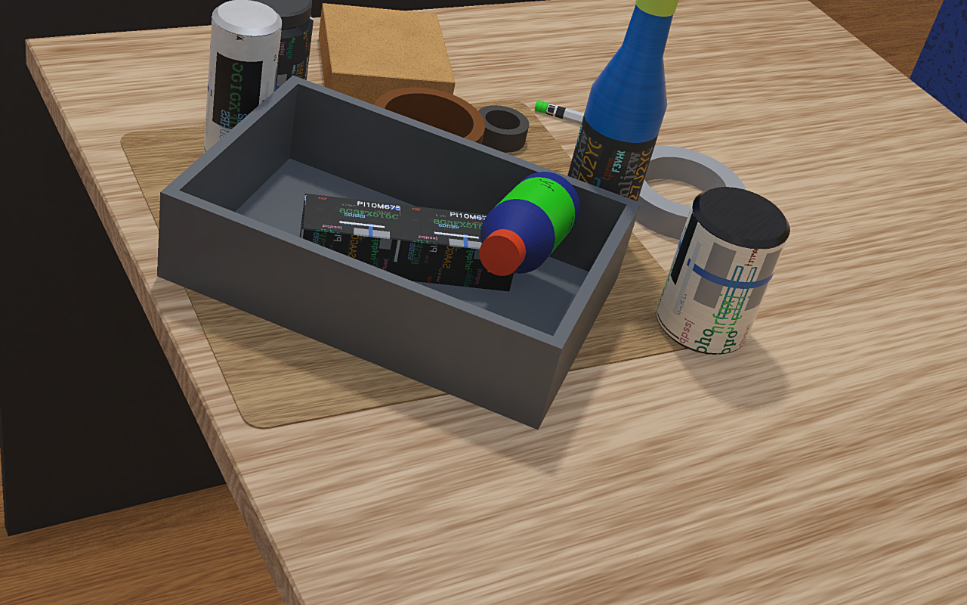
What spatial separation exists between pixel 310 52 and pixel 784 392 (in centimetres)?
56.1

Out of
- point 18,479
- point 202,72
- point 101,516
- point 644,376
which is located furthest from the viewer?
point 101,516

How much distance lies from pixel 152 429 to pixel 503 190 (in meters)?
0.924

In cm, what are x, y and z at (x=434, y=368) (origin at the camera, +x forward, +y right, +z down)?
(92.3, -3.4, 4.6)

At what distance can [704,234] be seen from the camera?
96.2cm

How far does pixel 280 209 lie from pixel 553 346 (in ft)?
0.962

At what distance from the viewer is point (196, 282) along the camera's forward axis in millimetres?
960

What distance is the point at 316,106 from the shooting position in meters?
1.076

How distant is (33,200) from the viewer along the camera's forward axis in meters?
1.492

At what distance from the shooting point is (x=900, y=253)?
118.4 centimetres

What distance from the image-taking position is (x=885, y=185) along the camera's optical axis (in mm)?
1273

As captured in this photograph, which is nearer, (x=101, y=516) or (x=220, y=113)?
(x=220, y=113)

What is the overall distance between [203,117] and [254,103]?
11.9 centimetres

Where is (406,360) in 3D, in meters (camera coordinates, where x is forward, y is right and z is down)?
(0.928, -0.054, 0.040)

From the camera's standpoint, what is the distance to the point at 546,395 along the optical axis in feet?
2.954

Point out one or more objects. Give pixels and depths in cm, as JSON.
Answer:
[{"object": "box", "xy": [403, 240], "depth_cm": 99.1}, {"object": "can", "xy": [721, 270], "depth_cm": 96.6}]

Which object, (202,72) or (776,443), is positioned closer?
(776,443)

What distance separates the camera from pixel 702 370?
1.006 m
